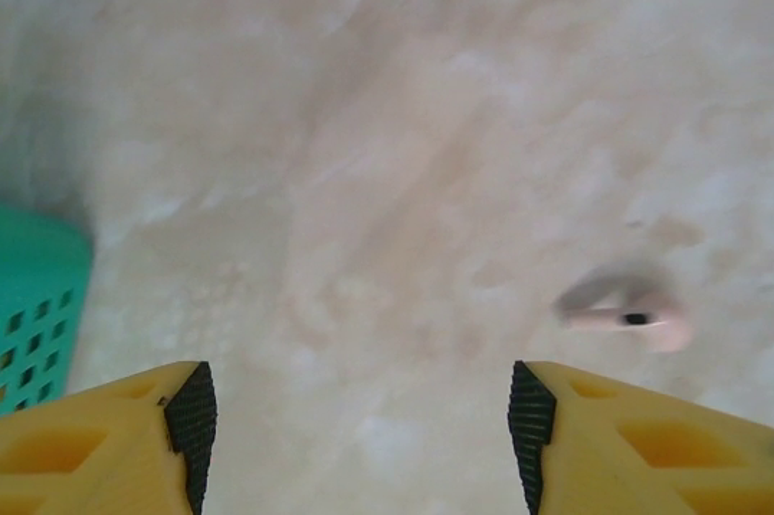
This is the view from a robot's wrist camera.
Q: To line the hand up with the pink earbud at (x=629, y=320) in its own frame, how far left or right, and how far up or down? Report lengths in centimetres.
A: It's 7.5 centimetres right and 3.2 centimetres down.
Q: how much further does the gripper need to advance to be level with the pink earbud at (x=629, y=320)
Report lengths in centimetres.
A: 5.5 centimetres or so.
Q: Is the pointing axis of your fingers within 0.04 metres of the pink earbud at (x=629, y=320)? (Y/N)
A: N
